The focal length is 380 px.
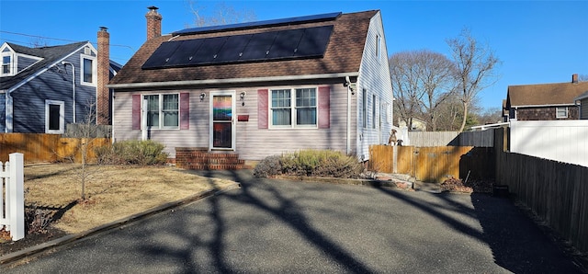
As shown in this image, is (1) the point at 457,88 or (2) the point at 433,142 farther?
(1) the point at 457,88

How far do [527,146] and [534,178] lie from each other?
2963 millimetres

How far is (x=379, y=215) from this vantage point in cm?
701

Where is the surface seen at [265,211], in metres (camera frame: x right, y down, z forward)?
(-0.52, 1.39, 7.12)

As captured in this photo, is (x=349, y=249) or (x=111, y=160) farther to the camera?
(x=111, y=160)

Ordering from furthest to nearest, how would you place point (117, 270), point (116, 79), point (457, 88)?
point (457, 88), point (116, 79), point (117, 270)

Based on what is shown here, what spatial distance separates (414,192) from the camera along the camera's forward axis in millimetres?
9688

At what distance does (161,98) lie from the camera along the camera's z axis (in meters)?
14.8

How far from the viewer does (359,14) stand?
15.8 m

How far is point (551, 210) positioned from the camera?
6.28 metres

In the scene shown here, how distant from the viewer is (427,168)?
13.4 meters

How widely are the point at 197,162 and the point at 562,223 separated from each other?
34.0 ft

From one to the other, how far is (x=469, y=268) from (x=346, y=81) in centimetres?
853

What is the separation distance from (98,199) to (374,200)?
5.57m

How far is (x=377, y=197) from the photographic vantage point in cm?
873

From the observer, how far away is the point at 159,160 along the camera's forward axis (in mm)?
13578

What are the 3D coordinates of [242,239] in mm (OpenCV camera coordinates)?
(-737, 1455, 5457)

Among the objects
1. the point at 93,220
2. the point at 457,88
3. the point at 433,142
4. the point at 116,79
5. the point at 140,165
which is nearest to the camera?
the point at 93,220

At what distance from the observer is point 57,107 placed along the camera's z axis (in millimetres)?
22297

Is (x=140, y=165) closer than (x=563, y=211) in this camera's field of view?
No

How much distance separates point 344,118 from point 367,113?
2241 millimetres

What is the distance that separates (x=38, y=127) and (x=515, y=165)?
22.7 metres

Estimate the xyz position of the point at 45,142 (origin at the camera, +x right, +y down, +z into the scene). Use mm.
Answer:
(-10327, 210, 15961)
